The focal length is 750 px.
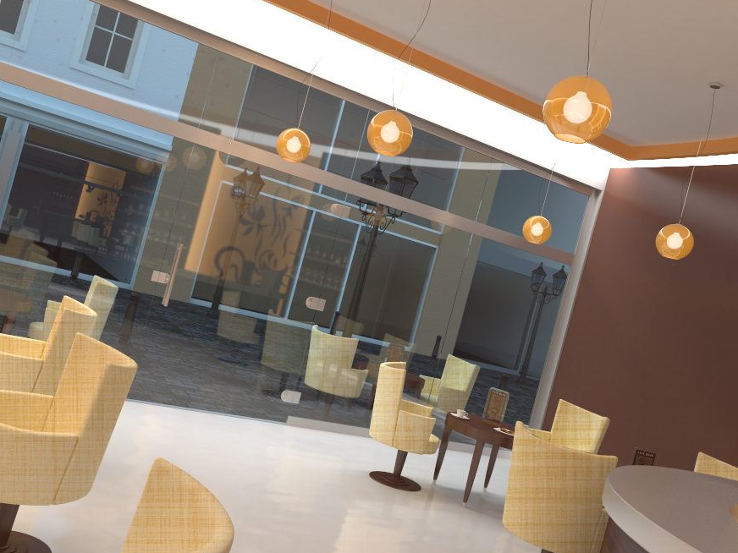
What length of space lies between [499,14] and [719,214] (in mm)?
3386

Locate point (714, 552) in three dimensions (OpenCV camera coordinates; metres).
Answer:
(1.11, 0.88, 2.37)

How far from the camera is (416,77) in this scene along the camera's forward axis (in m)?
7.91

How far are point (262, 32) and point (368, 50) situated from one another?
3.43 ft

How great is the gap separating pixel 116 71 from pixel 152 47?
396 millimetres

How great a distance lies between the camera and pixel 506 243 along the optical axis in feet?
28.8

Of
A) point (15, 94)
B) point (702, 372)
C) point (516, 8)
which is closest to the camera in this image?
point (516, 8)

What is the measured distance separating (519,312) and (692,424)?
2.40 metres

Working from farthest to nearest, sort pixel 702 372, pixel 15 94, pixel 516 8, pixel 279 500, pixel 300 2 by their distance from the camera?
pixel 702 372
pixel 300 2
pixel 15 94
pixel 516 8
pixel 279 500

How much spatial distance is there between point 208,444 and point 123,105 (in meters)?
3.09

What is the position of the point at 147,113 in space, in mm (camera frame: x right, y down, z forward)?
(-2007, -1478, 6867)

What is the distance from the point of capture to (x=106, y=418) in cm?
342

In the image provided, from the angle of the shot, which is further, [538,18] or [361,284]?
[361,284]

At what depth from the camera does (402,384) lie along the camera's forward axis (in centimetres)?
633

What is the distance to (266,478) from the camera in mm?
5771

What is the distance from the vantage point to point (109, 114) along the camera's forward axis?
673 cm

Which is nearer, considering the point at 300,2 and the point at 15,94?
the point at 15,94

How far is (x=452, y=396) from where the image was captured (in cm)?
870

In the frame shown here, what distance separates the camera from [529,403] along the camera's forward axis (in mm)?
9214

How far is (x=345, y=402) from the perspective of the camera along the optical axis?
26.6ft

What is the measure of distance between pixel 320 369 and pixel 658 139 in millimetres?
4486

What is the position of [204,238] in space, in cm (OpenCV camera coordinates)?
(-157, -36, 723)

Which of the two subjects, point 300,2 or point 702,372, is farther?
point 702,372
